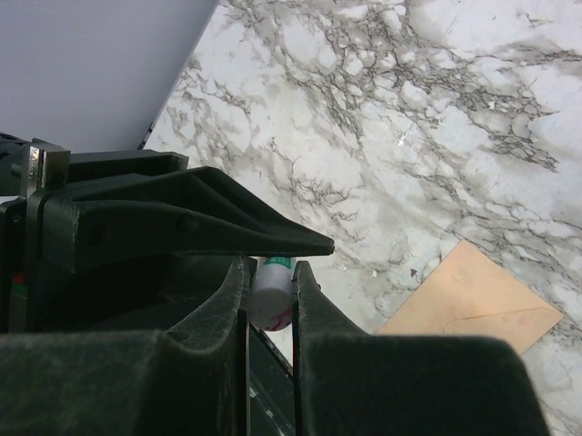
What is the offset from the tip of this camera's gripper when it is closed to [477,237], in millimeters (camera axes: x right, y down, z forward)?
(199, -2, 222)

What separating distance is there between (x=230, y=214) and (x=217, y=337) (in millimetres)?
98

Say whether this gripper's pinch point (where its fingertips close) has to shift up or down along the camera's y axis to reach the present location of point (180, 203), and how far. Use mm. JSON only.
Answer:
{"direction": "up", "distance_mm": 27}

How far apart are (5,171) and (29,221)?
0.051 metres

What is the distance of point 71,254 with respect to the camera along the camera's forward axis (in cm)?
10.3

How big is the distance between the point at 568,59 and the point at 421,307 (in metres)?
0.285

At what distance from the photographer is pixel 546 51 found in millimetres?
347

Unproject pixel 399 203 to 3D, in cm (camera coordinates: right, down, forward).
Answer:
(12.4, -2.1, 41.7)

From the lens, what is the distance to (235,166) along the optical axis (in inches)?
21.77

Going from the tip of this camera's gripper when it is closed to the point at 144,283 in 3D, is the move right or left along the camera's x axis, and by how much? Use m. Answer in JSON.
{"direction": "left", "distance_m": 0.058}

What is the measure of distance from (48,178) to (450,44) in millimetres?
422

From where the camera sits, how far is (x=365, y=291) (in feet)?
1.424

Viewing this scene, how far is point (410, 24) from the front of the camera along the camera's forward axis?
418mm

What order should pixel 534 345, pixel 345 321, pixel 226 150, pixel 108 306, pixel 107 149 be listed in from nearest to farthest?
pixel 345 321
pixel 108 306
pixel 534 345
pixel 226 150
pixel 107 149

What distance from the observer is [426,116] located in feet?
1.327

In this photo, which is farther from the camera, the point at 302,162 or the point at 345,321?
the point at 302,162

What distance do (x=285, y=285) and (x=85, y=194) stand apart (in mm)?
70

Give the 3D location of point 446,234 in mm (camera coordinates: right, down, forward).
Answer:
(167, 16, 388)

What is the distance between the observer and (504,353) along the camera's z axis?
32mm

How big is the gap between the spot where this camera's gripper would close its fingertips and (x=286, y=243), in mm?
18

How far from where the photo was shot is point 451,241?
15.15 inches

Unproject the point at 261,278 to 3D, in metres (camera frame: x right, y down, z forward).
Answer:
(-0.011, 0.019, 0.119)

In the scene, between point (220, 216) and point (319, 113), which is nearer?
point (220, 216)

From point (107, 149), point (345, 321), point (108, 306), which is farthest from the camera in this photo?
point (107, 149)

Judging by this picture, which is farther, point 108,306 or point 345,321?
point 108,306

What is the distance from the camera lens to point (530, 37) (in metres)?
0.354

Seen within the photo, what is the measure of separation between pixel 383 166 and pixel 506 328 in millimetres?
216
